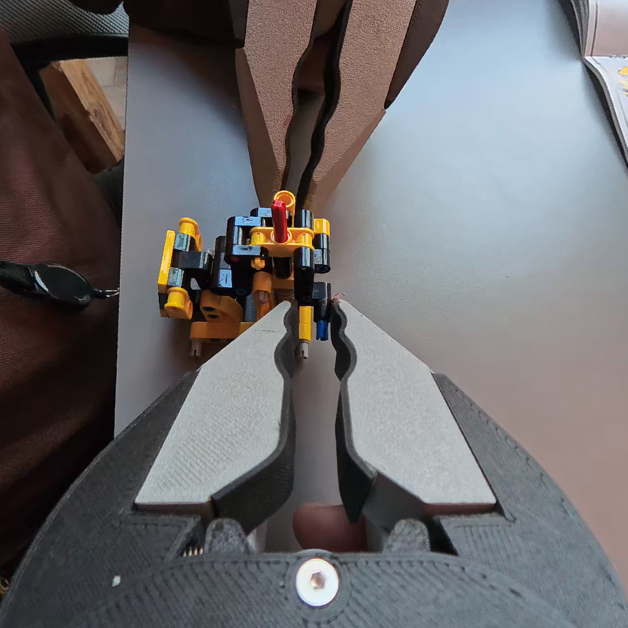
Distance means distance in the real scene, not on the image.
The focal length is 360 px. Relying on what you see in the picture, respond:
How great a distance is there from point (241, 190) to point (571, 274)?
18.4 centimetres

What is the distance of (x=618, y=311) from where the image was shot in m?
0.182

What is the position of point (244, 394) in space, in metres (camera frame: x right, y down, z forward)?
(-0.017, 0.020, 0.087)

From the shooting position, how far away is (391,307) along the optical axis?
17.9cm

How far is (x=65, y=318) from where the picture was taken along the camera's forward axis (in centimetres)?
21.3

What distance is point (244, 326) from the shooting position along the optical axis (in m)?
0.153

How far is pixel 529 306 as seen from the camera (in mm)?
181

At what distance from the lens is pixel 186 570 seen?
1.91 inches

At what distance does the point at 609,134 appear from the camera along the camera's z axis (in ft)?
0.769

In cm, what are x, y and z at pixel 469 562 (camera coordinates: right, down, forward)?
(2.4, 3.9, 5.3)

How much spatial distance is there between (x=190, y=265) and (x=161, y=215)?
3.02 inches

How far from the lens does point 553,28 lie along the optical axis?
0.910ft

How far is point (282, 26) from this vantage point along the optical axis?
5.52 inches

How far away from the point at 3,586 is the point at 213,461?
30.2 cm

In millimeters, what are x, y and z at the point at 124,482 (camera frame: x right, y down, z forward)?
(-36, 32, 65)
